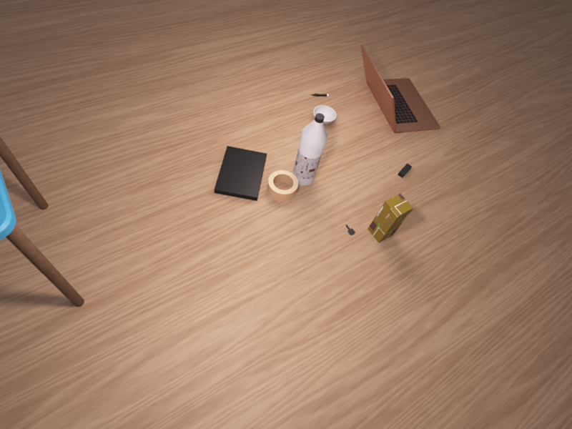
Q: Report the point-to-point distance between the spot at (x=203, y=391) and the laptop at (x=405, y=101). Give it in m. Leave out the unit.
A: 1.51
Q: Which is the more distant of the box at (x=390, y=217) and the laptop at (x=405, y=101)?
A: laptop
Q: Say the depth of the bowl at (x=327, y=113). Give it in m. Leave out the unit.
A: 1.65
Q: How much larger is the depth of the spot at (x=304, y=161) than that of the spot at (x=203, y=391) (m)? Leave out the unit.
A: 0.32
Q: How far off is the spot at (x=337, y=131) from whoever took this picture (m)? Leave out the unit.
A: 1.62
Q: which one is more distant the spot at (x=227, y=165) or the spot at (x=167, y=356)
A: spot at (x=227, y=165)
